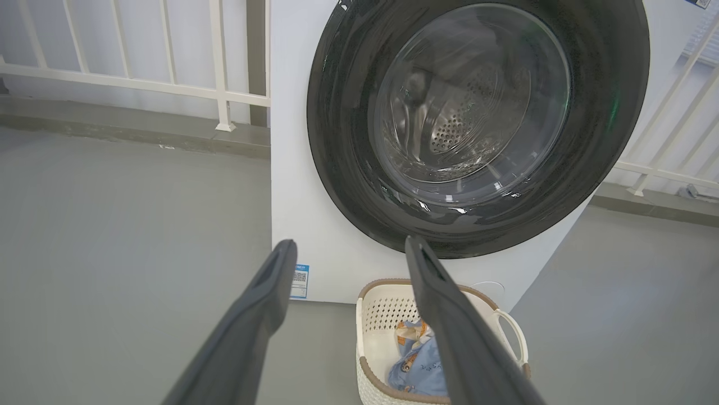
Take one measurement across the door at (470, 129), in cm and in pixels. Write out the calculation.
True size ≈ 46.8 cm
Edge pixels: (308, 129), (632, 129)
Size in the image = 632 − 308 = 324 px
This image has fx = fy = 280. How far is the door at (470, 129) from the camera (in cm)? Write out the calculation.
Depth = focal length × true size / size in the image = 280 × 46.8 / 324 = 40.4 cm
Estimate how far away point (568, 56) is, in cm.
36.5
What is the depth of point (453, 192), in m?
0.511
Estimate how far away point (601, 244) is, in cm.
109.2
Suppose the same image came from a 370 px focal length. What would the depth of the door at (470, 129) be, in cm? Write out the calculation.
Depth = focal length × true size / size in the image = 370 × 46.8 / 324 = 53.4 cm
